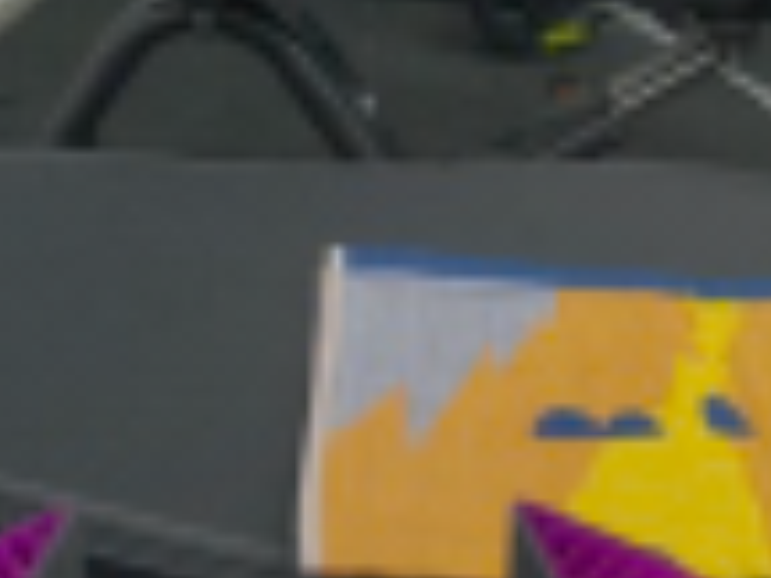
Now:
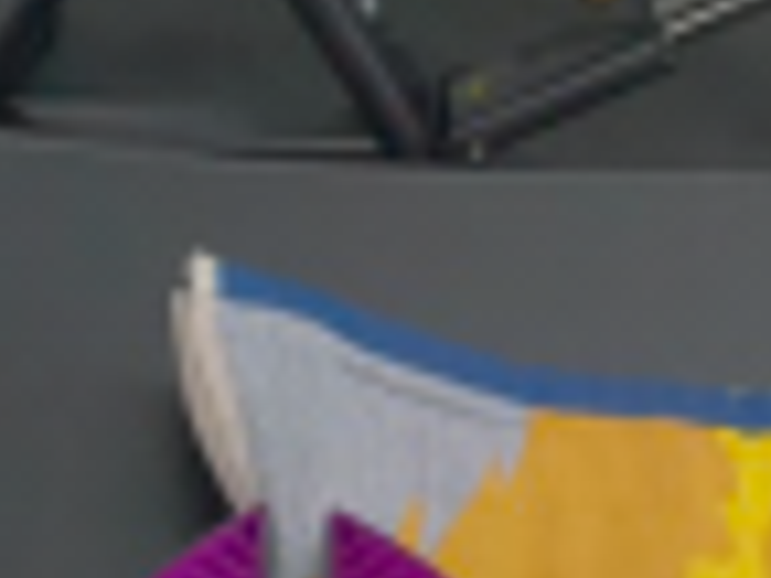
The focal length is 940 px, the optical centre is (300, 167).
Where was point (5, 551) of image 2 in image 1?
[135, 365]
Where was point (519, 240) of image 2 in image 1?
[462, 201]
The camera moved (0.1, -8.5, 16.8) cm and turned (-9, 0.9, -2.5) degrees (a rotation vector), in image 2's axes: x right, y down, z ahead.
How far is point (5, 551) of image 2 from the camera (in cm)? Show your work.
Same point in image 1: (135, 365)
Lens distortion: too large to triangulate
Depth by eye ≈ 23.0 cm
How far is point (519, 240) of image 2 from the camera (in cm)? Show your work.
Same point in image 1: (462, 201)
Lens distortion: small
Without the rotation = (462, 201) rotated by (9, -0.9, 2.5) degrees = (449, 60)
Shift in y = 60 − 240 = -180 px
Pixels from centre = 60 − 167 = -107 px
Depth = (focal length × move down − pixels from centre × move ahead) / shift = (940 × (-8.5) − (-107) × 16.8) / (-180) = (-7990 − (-1797.6)) / (-180) = -6192.4 / (-180) = 34.4 cm
